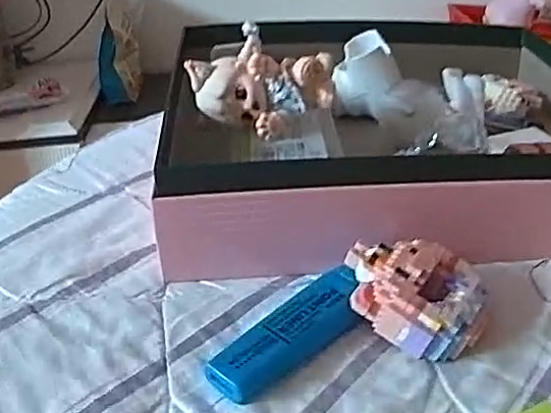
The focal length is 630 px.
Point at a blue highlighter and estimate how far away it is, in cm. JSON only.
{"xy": [315, 315], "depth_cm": 24.9}
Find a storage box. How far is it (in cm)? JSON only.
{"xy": [230, 214], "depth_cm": 27.0}
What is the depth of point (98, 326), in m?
0.261
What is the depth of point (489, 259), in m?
0.292
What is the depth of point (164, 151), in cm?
27.8
